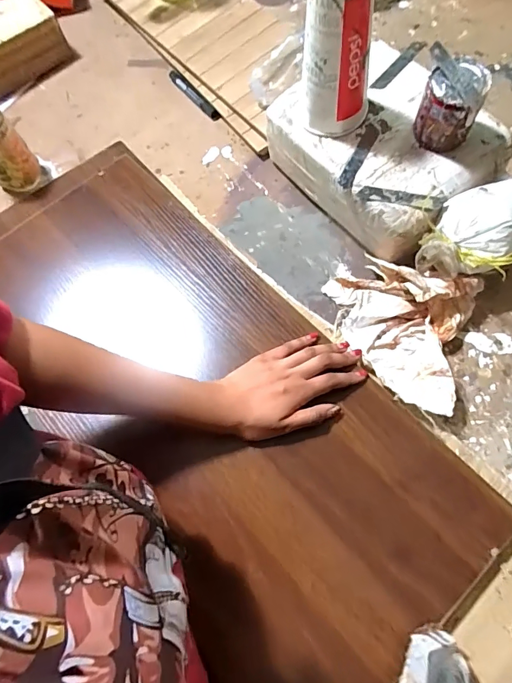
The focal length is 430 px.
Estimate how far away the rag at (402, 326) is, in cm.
51.7
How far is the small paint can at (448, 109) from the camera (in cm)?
48.2
